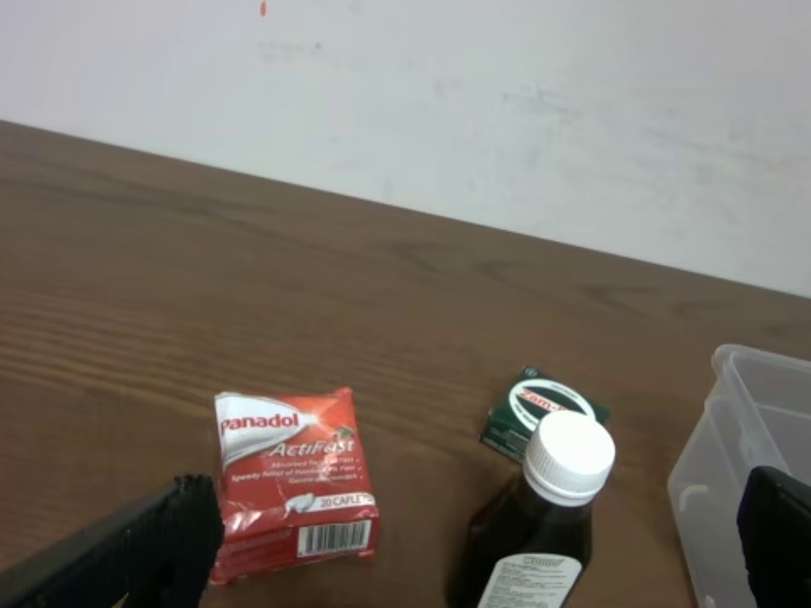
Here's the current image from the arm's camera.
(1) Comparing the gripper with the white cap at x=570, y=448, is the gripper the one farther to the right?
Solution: no
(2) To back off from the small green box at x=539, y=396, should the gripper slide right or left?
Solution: left
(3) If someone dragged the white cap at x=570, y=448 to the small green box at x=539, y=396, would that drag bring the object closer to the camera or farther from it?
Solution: farther
